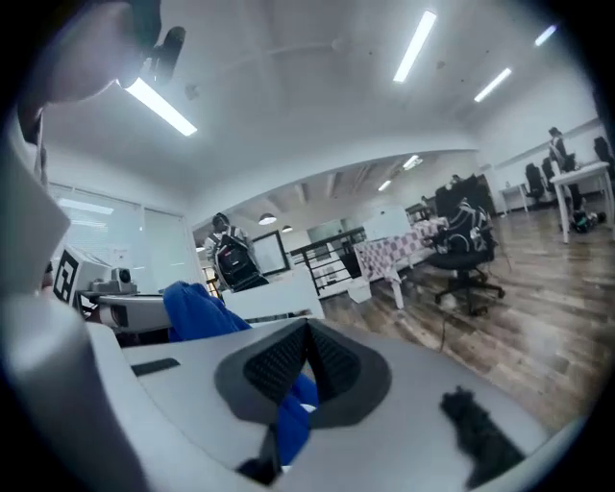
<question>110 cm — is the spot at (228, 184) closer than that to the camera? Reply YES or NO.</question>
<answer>NO</answer>
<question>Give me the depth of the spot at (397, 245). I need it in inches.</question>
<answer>52.3 in</answer>
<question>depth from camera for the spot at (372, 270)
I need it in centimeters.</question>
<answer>179.0 cm</answer>
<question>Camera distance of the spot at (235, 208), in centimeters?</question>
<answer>262.6 cm</answer>
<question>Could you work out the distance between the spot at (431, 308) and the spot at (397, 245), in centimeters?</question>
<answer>71.9 cm</answer>
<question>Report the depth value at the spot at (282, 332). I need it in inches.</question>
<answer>3.3 in</answer>
